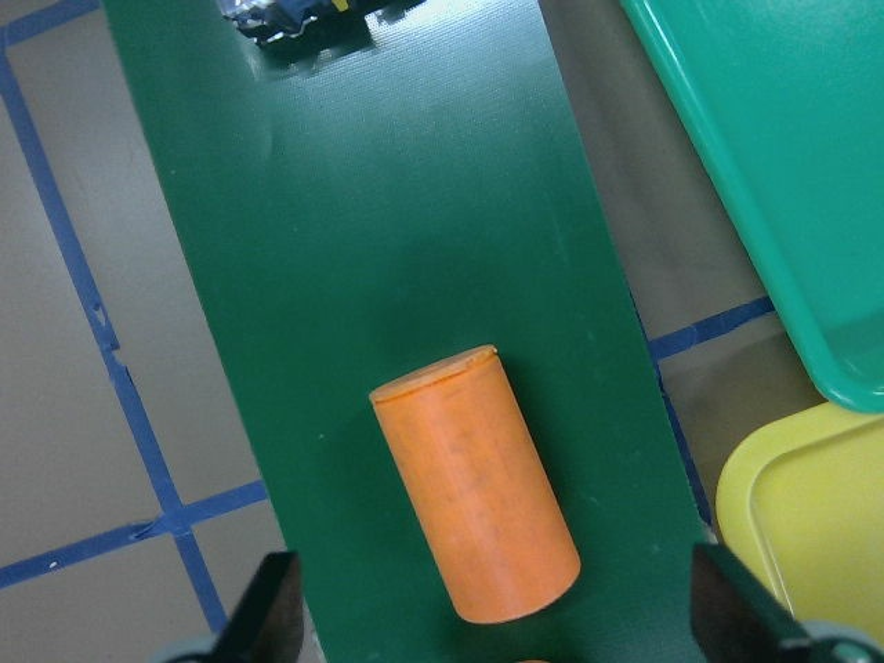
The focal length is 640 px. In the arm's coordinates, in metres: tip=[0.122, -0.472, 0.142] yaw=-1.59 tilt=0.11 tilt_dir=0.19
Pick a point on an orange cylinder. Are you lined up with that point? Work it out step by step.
Orange cylinder: pixel (456, 431)
Spot straight below the gripper: (486, 518)
Offset right in the picture ≈ -0.010 m
Offset up in the picture ≈ 0.027 m
Picture right, in the arm's axes = (cos(yaw), sin(yaw)) = (cos(-1.59), sin(-1.59)) = (-0.019, -1.000)
Picture up, in the arm's axes = (-sin(yaw), cos(yaw)) = (1.000, -0.019)
Move = offset right × picture right + offset up × picture up = -0.010 × (-0.019, -1.000) + 0.027 × (1.000, -0.019) = (0.027, 0.009) m
New position = tip + move = (0.122, -0.472) + (0.027, 0.009) = (0.149, -0.463) m
Length of the move = √(0.027² + 0.009²) = 0.028 m
Lined up (within 0.02 m)? 0.028 ≥ 0.02, so no
